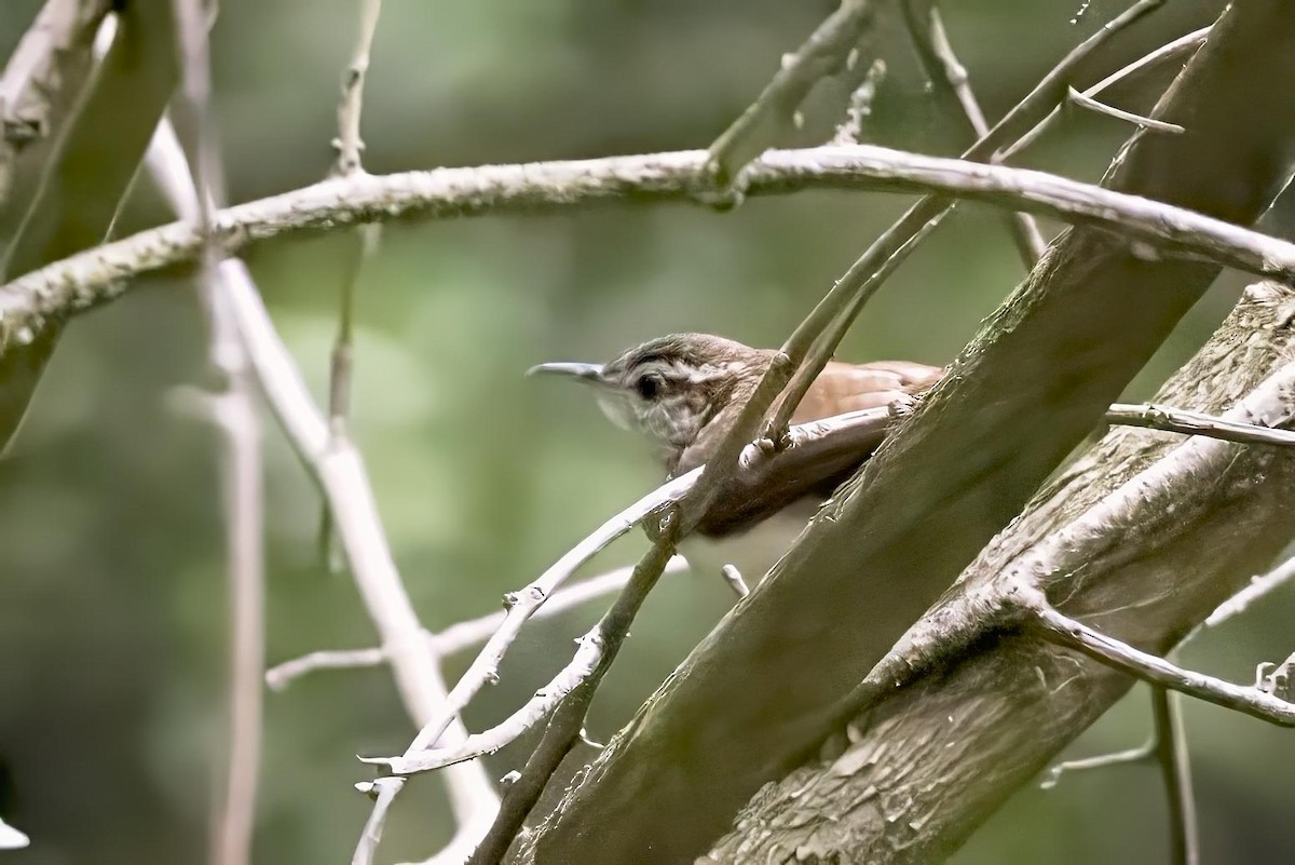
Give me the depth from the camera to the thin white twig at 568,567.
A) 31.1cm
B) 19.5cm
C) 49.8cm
A)

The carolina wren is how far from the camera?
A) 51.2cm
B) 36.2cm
B)

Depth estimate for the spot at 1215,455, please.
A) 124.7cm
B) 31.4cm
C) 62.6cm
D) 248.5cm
B)

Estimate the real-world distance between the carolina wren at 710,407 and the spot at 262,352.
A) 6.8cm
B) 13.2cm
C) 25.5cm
B)

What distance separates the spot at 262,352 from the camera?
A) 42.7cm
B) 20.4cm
A)

